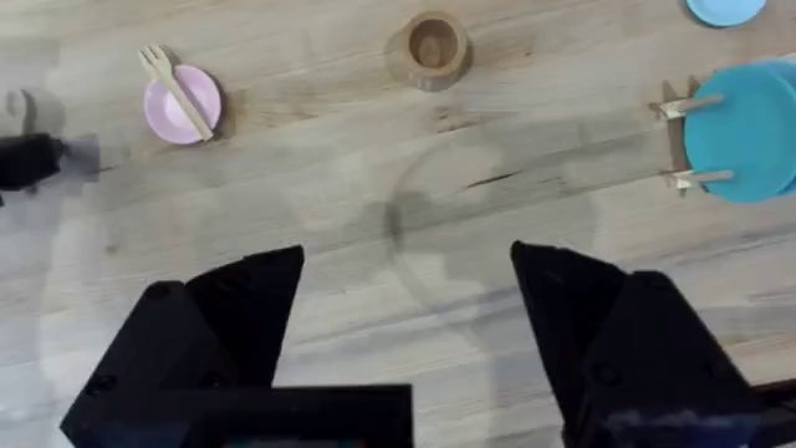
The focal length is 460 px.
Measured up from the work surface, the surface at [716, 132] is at five centimetres.
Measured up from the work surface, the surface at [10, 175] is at seven centimetres.
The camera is forty-six centimetres above the work surface.
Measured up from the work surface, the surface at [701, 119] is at three centimetres.
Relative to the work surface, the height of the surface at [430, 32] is four centimetres.
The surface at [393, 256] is zero centimetres above the work surface.
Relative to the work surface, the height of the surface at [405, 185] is zero centimetres.
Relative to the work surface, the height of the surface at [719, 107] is five centimetres.
